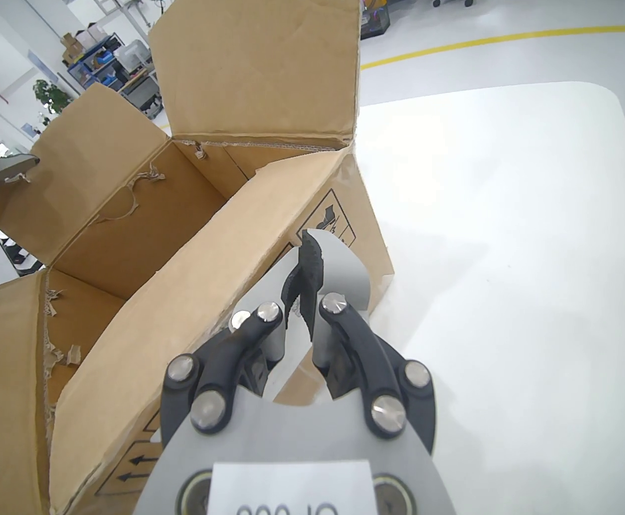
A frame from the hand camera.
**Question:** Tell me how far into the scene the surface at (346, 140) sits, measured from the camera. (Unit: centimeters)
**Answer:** The camera is 14.0 centimeters from the surface at (346, 140).

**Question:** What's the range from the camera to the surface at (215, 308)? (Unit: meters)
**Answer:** Looks like 0.114 meters.

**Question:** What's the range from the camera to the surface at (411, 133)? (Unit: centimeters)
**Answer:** I'd say 35.4 centimeters.

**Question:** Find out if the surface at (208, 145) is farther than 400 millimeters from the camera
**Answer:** No.

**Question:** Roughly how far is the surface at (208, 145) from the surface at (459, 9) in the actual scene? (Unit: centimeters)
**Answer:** Best guess: 275.6 centimeters.

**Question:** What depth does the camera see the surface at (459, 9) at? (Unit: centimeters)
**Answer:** Approximately 172.5 centimeters.

